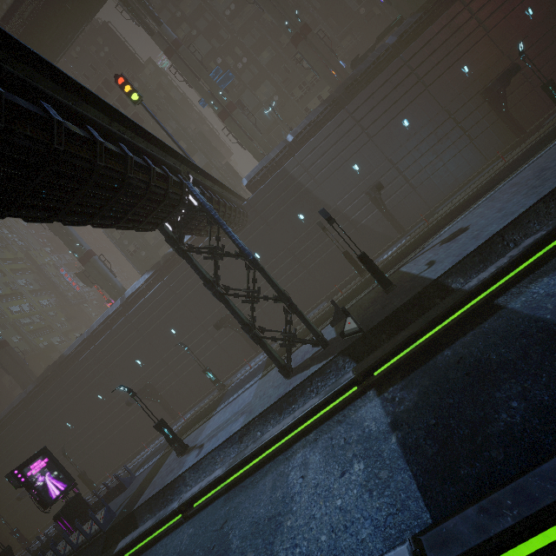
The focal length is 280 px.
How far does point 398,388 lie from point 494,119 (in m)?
26.4

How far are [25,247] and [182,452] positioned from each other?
7528 cm

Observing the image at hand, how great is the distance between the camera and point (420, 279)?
12.9 meters

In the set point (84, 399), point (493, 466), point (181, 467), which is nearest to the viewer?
point (493, 466)

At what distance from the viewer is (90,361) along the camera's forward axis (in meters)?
31.0

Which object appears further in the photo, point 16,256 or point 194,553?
point 16,256

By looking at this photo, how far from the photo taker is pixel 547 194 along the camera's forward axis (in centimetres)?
1088

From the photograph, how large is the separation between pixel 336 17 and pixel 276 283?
38507 millimetres

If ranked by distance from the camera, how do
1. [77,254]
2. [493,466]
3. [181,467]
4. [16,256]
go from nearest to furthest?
1. [493,466]
2. [181,467]
3. [77,254]
4. [16,256]

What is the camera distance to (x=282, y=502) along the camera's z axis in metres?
8.81

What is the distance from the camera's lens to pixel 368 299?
1603 centimetres

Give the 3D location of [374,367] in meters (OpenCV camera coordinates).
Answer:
(3.74, 3.47, 10.74)

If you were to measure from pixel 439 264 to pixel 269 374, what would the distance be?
11.6 m

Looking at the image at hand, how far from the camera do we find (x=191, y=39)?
35.1 m

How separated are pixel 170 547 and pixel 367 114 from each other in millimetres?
31422

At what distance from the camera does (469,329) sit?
30.4 feet

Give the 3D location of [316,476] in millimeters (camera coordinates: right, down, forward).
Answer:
(1208, 6203, 8688)

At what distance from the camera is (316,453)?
9.66 meters

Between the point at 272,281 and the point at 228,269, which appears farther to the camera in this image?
the point at 228,269

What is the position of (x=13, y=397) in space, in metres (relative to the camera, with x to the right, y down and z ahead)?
(-44.46, 20.07, 46.72)

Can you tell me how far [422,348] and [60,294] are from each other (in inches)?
3011

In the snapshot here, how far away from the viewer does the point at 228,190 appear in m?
22.0

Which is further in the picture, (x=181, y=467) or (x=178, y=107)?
(x=178, y=107)
